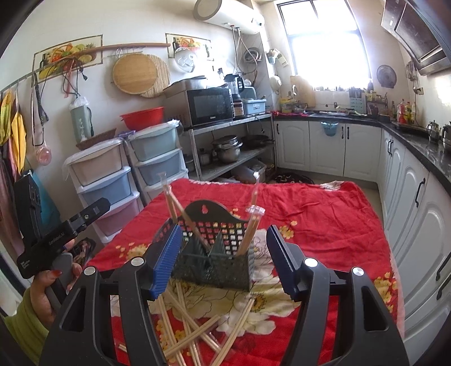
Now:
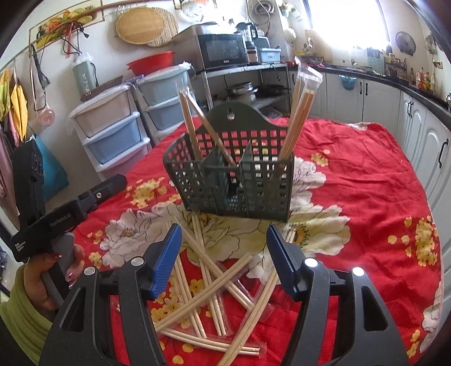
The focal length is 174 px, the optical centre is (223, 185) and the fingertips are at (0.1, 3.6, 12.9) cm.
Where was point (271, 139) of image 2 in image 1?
[237, 229]
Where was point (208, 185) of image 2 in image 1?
[187, 265]
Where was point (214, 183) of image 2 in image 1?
[192, 263]
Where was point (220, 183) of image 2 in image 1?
[197, 261]
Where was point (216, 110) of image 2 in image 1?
[193, 203]
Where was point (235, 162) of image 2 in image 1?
[209, 245]
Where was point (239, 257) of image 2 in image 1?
[211, 317]
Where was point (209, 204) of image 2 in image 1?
[189, 275]
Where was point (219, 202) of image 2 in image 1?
[197, 274]
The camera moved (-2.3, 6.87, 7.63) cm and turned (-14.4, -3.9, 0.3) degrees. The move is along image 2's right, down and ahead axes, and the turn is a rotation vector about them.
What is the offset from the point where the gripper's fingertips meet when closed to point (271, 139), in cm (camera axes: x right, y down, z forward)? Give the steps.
Same point in image 1: (237, 229)
Lens distortion: too large to triangulate
Depth ≈ 24.1 cm
Right of the camera ≈ 7.0 cm
Down from the camera ≈ -6.7 cm
Offset = (right, down, depth) − fingertips = (7.0, -6.7, 24.1) − (0.1, 3.6, 12.9) = (6.9, -10.3, 11.2) cm
If I closed now, would that point be between the fingertips? no
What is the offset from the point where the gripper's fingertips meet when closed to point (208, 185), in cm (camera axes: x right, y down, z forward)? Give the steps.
Same point in image 1: (187, 265)
Lens distortion: too large to triangulate
Depth ≈ 24.2 cm
Right of the camera ≈ -2.2 cm
Down from the camera ≈ 0.1 cm
Offset = (right, down, depth) − fingertips = (-2.2, 0.1, 24.2) − (0.1, 3.6, 12.9) = (-2.3, -3.5, 11.3) cm
If I closed now, would that point be between the fingertips? no
